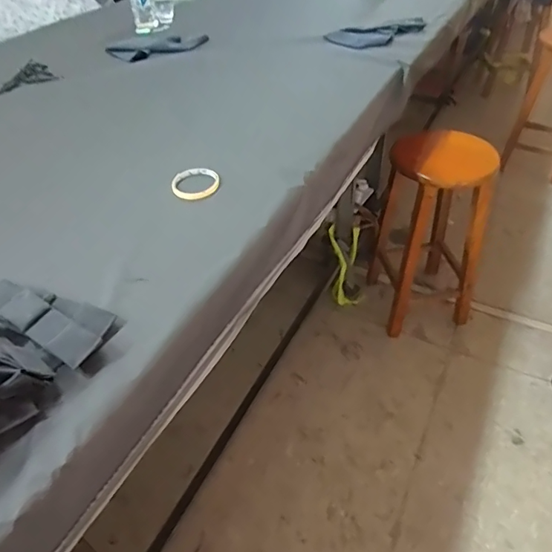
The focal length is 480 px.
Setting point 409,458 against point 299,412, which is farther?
point 299,412

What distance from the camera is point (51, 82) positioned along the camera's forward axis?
1.345 metres

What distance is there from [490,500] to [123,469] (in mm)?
1045

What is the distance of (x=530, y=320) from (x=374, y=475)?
84.6 centimetres

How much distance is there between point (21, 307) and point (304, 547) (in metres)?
0.947

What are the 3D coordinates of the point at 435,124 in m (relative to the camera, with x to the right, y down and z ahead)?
(0.906, -0.860, 2.666)

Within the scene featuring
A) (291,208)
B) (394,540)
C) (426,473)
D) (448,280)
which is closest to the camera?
(291,208)

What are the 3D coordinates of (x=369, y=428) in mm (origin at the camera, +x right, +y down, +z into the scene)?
(279, 452, 1428)

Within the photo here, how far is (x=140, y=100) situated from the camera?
1487 millimetres

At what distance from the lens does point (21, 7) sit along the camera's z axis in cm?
165.6

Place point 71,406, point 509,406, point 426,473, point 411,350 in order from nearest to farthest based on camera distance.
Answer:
point 71,406 < point 426,473 < point 509,406 < point 411,350

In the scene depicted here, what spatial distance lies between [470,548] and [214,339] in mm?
912

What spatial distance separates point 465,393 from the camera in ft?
4.876

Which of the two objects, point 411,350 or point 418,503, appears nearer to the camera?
point 418,503

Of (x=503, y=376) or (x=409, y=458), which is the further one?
(x=503, y=376)

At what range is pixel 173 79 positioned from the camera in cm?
144.4

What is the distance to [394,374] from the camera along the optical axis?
1.568m

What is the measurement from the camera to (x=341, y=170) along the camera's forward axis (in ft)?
3.272

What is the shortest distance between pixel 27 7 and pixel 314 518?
191.2 cm

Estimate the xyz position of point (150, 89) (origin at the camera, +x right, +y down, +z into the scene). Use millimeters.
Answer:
(-384, -571, 1440)

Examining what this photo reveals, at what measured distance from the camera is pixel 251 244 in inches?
29.87

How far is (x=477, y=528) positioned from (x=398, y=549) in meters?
0.216

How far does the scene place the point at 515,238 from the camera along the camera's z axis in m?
2.085
